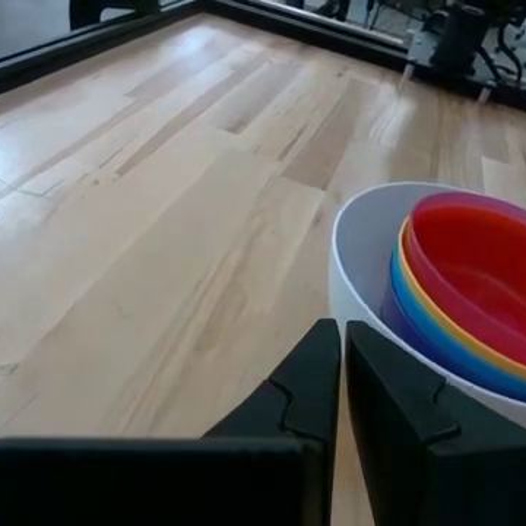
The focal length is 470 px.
**Question:** The blue bowl seen at <406, 316>, left or right of the fingertips, and how much in cm? Round it. Write numbers in words.
**Answer:** three centimetres right

**Question:** Which is closest to the gripper fingers — the yellow bowl seen at <478, 348> or the red bowl seen at <523, 285>?
**Answer:** the yellow bowl

**Question:** How far away does the blue bowl seen at <406, 316> sit from the point where this was shot in cm? Round it. Write numbers in words.
**Answer:** twenty centimetres

**Question:** Should you shift left or right to be lined up with the white bowl seen at <371, 216>?
**Answer:** right

**Question:** Along the approach vector, what's the offset from the TCP to the white bowl seen at <371, 216> in cm? Round it. Write numbers in words.
**Answer:** sixteen centimetres

